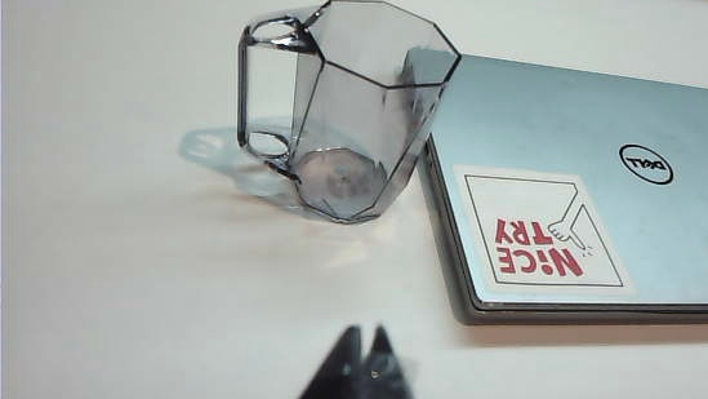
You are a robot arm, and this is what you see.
tool tip to the laptop:
34 cm.
finger-to-cup gap:
18 cm.
